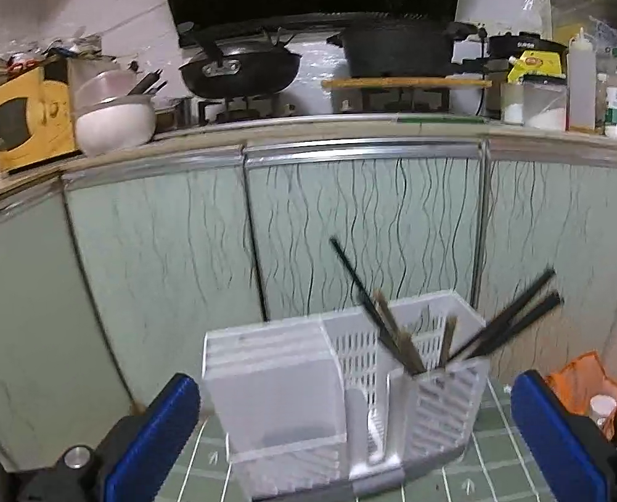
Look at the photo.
1. How far does the pale green cabinet doors at (156, 246) sit from the white grid at (296, 413)? Give it in cm. Just the number.
59.2
2. Report the depth value at the white slatted plastic utensil holder at (341, 400). Give it in cm. Just the number.
27.8
3. In this picture, how far from the camera is the pale green cabinet doors at (156, 246)? Give it in cm. Just the number.
77.1
4. How far does the camera sit from the white grid at (296, 413)? Give it in cm. Just the number.
29.3
5. Farther one, pixel (494, 446) or pixel (471, 249)?
pixel (471, 249)
